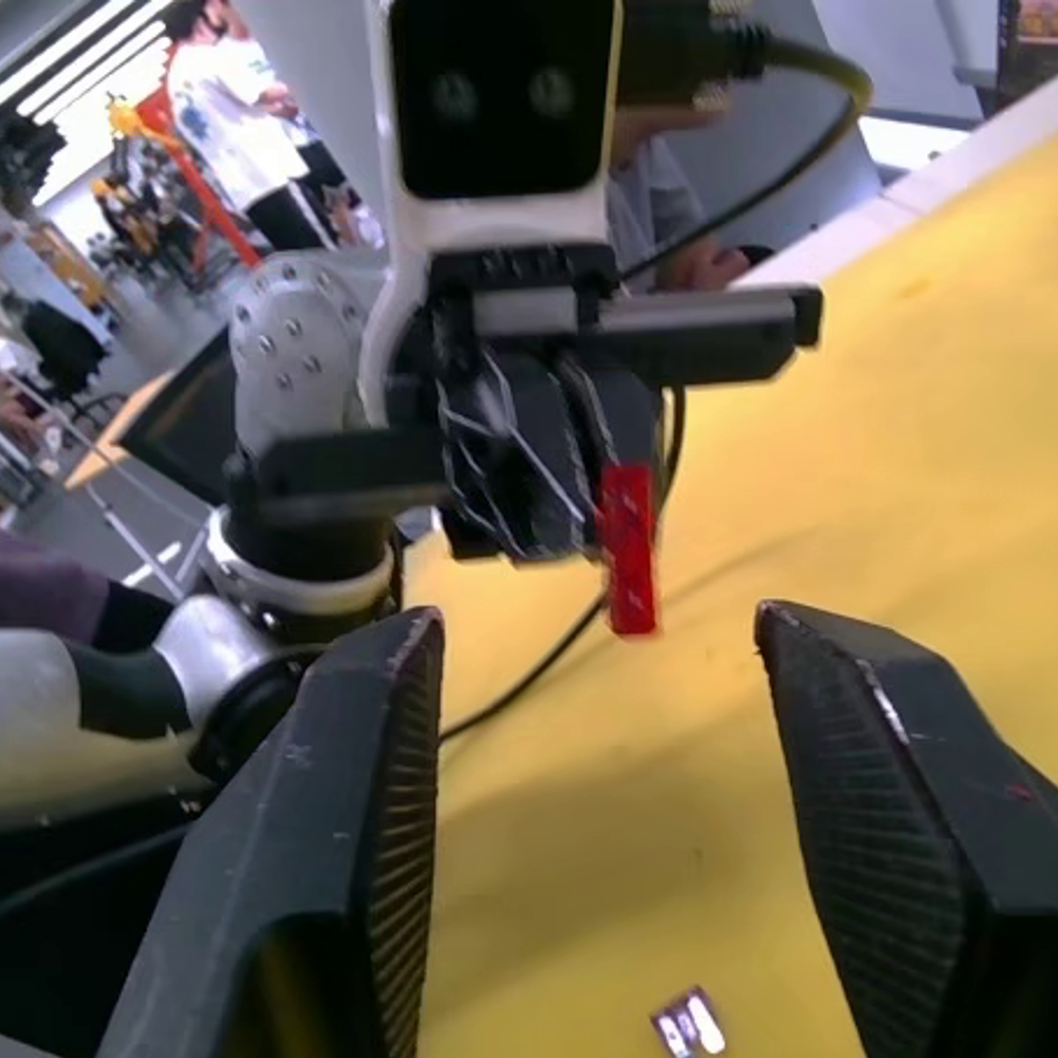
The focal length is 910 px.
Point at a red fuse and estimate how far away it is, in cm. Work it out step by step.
Pixel: (625, 518)
Edges: (625, 464), (629, 634)
Apparent span = √((629 − 625)² + (634 − 464)²) = 170 px
Physical span ≈ 2.0 cm
Distance = focal length × physical span ÷ apparent span = 910 × 2.0 ÷ 170 = 10.7 cm
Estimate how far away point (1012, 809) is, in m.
0.062
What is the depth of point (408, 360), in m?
0.185
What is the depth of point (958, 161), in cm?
65.9
